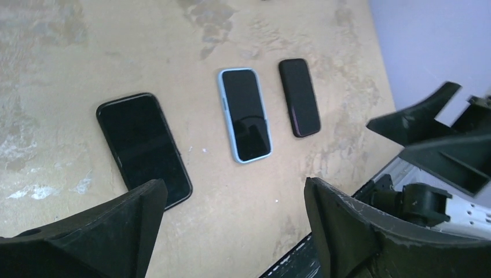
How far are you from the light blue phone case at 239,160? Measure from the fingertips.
24.4 cm.

